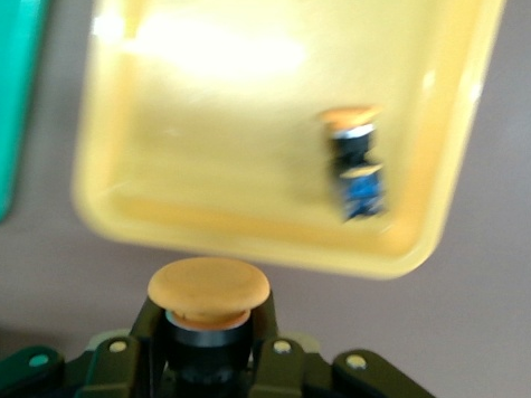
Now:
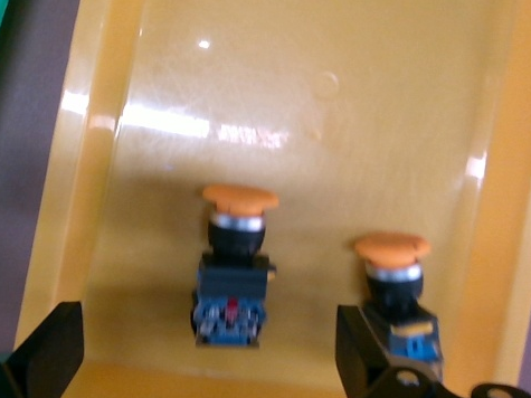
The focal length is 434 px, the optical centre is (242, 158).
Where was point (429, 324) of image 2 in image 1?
[372, 169]
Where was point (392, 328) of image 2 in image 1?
[346, 173]
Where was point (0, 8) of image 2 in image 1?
out of view
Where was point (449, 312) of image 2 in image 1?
[400, 171]
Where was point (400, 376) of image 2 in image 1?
on the gripper
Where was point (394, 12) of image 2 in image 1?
out of view
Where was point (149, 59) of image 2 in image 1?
out of view
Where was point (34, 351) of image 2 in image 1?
on the gripper
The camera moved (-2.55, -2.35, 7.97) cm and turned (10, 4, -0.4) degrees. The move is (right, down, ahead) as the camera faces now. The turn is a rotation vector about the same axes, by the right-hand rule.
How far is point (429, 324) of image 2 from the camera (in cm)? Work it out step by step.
Same point in image 1: (372, 169)
Lens distortion: small
Without the rotation = (372, 169) rotated by (-10, -4, 0.4) degrees = (341, 246)
Shift in x = 341 - 429 = -88 px
Pixels from centre = 341 - 242 = 99 px
Depth = (focal length * move right - pixels from centre * move ahead) / shift = (434 * (-2.55) - 99 * 7.97) / (-88) = (-1106.7 - 789.03) / (-88) = -1895.73 / (-88) = 21.5 cm
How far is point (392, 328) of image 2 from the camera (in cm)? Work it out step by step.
Same point in image 1: (346, 173)
Lens distortion: small
Without the rotation = (346, 173) rotated by (-10, -4, 0.4) degrees = (316, 250)
Shift in y = 250 - 328 = -78 px
Pixels from centre = 250 - 158 = 92 px
Depth = (focal length * move down - pixels from centre * move ahead) / shift = (434 * (-2.35) - 92 * 7.97) / (-78) = (-1019.9 - 733.24) / (-78) = -1753.14 / (-78) = 22.5 cm
